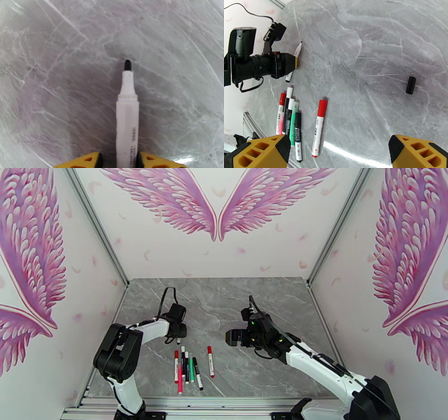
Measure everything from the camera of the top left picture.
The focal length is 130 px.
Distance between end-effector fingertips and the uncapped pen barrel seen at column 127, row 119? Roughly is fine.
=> 0.04 metres
